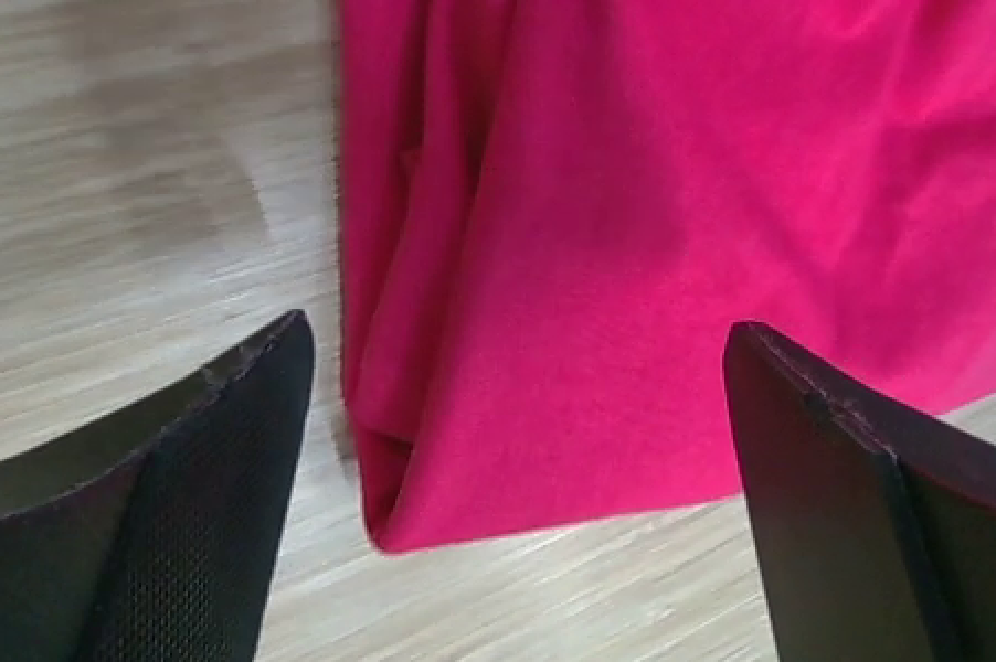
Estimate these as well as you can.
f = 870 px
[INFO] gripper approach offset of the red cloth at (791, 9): 2.5 inches
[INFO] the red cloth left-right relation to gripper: right
